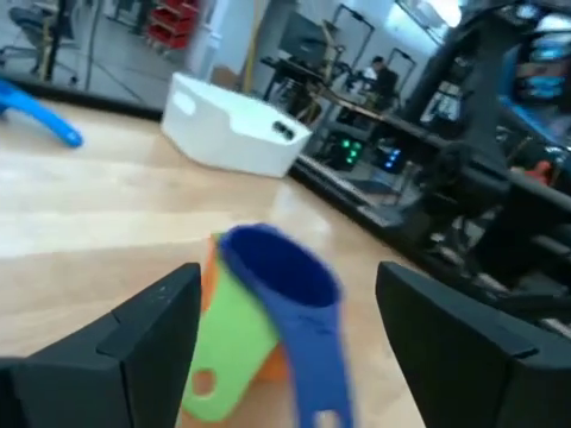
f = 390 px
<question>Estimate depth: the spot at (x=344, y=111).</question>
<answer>I'd say 16.1 feet.</answer>
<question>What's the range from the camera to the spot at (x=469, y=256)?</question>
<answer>About 1.8 feet from the camera.</answer>
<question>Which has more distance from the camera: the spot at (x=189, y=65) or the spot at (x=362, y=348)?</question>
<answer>The spot at (x=189, y=65) sits farther back.</answer>
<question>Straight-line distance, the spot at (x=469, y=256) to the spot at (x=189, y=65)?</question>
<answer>I get 16.5 feet.</answer>
